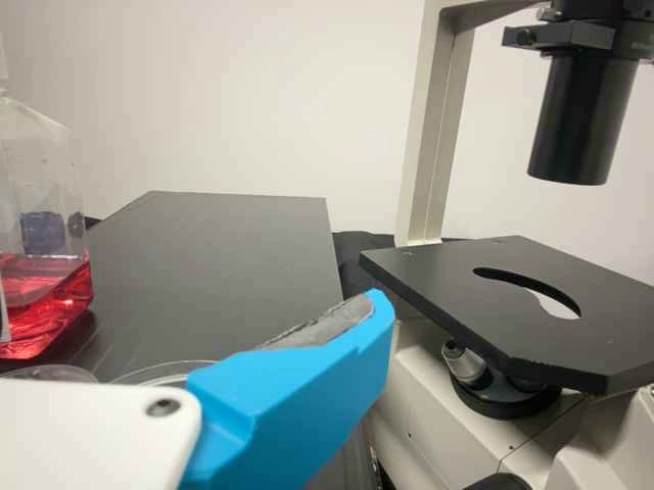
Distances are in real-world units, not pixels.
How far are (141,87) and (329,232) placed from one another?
737 millimetres

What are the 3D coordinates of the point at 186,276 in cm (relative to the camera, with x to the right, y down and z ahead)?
(-11.3, 2.6, 35.6)

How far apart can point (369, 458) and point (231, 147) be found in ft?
3.048

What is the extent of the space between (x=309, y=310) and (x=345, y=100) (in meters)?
0.773

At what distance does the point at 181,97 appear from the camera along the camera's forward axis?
3.274 feet

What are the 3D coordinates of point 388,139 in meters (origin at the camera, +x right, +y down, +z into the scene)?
(0.139, -0.239, 1.013)

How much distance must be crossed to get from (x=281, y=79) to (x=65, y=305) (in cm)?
81.9

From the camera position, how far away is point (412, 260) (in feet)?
1.138

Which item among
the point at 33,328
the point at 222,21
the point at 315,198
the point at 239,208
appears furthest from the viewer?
the point at 222,21

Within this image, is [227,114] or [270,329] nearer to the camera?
[270,329]

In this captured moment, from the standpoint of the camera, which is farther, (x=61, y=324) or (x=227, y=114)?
(x=227, y=114)

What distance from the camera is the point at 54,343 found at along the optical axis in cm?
25.8

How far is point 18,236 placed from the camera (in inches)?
8.76

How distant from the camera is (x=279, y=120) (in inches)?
39.57

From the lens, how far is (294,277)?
1.196ft

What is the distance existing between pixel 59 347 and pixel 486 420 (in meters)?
0.272

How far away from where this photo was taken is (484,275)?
0.344 meters

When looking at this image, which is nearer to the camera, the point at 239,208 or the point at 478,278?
the point at 478,278

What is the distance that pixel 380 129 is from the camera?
3.300 feet

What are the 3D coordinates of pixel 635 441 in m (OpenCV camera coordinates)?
(0.157, 0.101, 0.229)

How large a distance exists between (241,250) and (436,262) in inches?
7.12

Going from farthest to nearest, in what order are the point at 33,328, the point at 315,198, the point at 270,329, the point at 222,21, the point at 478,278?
the point at 222,21, the point at 315,198, the point at 478,278, the point at 270,329, the point at 33,328

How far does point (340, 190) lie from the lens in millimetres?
1052
